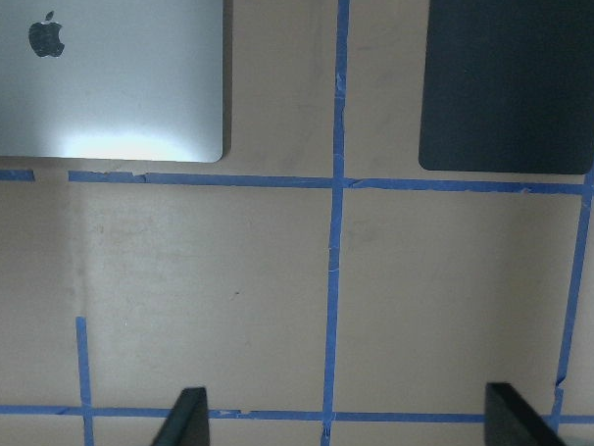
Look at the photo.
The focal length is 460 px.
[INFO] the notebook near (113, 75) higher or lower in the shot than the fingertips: Higher.
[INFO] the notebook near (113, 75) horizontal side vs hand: Left.
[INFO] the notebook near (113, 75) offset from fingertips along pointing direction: 25.8cm.
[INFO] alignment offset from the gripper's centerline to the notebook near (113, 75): 18.5cm to the left, 16.6cm up.
